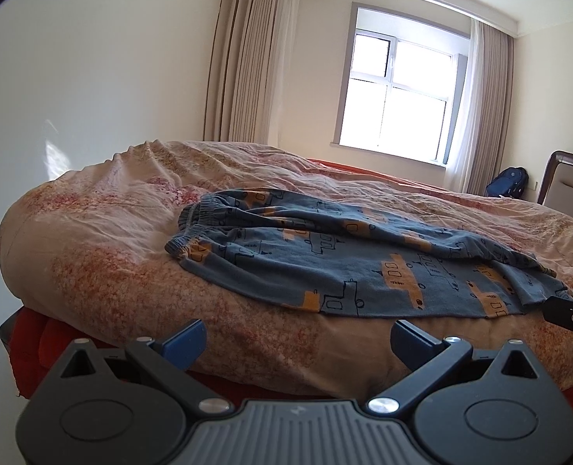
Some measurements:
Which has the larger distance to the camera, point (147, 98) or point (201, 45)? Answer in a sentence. Point (201, 45), it's more distant.
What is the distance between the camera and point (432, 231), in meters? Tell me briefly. Maybe 0.44 m.
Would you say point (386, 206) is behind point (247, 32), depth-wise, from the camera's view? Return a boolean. False
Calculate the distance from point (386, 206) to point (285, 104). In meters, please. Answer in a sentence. I get 2.55 m.
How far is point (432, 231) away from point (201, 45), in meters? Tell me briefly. Around 2.80 m.
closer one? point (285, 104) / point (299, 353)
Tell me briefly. Closer: point (299, 353)
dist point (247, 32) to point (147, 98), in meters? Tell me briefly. Looks like 1.39 m.
